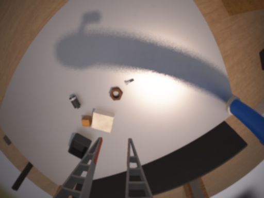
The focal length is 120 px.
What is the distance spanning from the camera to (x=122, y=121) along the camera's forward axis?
45.7cm

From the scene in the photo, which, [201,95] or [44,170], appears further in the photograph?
[44,170]

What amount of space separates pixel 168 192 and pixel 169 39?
2.752m

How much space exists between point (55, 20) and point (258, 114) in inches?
31.72

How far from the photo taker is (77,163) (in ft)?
1.888

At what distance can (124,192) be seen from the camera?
63.1 cm

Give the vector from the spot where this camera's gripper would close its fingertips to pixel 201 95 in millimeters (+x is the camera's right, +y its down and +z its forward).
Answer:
(285, -60, 280)

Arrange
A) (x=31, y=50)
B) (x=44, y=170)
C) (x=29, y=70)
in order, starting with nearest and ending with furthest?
(x=31, y=50)
(x=29, y=70)
(x=44, y=170)

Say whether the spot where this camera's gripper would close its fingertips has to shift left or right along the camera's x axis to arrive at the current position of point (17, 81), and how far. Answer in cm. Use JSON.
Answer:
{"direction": "left", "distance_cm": 54.2}

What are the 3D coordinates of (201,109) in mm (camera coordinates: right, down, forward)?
(281, 43, 432)

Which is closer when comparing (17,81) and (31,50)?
(31,50)

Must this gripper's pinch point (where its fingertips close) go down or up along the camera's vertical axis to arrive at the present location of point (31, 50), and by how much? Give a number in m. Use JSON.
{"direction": "up", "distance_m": 0.246}

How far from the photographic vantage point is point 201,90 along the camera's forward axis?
0.403 meters

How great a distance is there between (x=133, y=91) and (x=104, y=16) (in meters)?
0.273

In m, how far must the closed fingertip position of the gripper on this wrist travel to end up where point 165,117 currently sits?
0.351

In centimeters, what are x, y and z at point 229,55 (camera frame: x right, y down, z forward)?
(106.3, -46.8, 94.7)

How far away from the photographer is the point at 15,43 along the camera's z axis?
0.901 m

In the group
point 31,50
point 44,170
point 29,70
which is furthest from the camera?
point 44,170

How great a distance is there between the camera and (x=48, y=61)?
1.215ft

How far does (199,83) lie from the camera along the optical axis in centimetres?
39.3

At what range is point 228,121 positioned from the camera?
4.105 ft

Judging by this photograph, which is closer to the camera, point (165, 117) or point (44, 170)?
point (165, 117)

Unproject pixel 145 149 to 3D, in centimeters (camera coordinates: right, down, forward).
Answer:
(6.2, 22.8, 51.1)

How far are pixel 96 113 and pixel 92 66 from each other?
16.6cm

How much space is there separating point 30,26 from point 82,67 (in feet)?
4.309

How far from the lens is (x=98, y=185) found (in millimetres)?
798

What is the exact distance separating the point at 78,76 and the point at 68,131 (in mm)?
267
